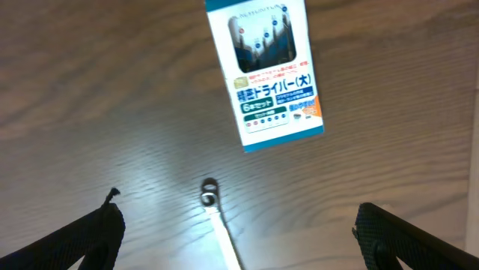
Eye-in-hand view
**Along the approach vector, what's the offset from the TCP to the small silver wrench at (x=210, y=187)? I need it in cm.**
13.9cm

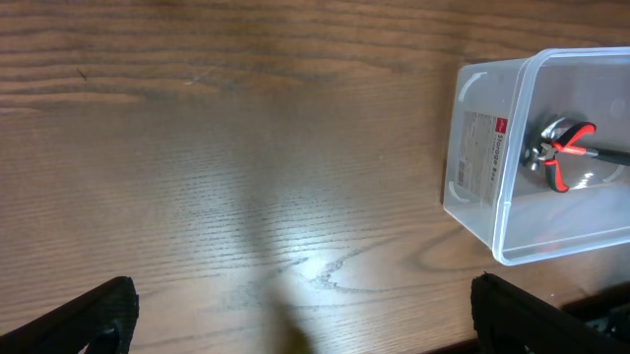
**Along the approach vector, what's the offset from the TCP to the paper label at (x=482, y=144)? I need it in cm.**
20.4cm

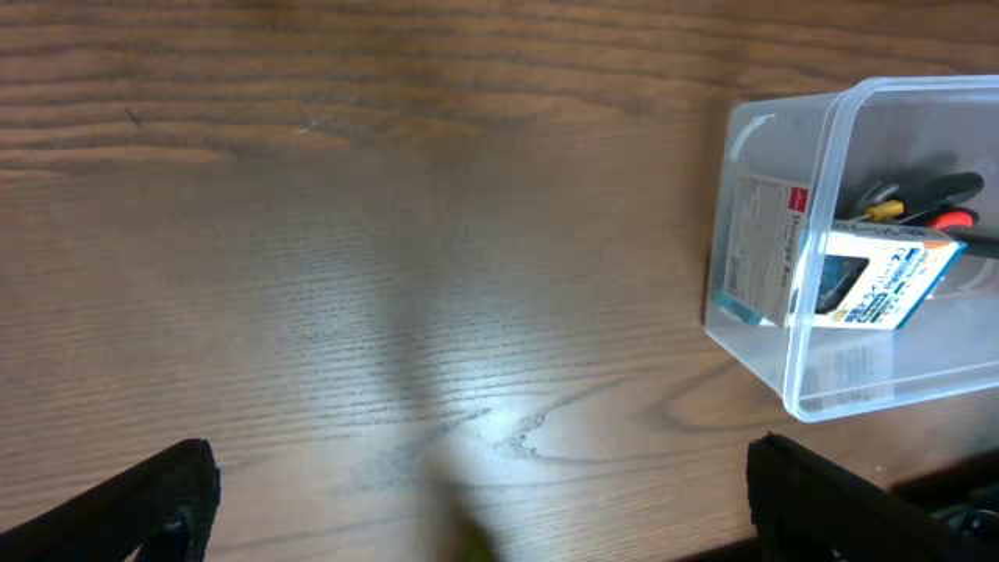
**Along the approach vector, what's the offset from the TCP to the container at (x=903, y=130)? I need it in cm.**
30.1cm

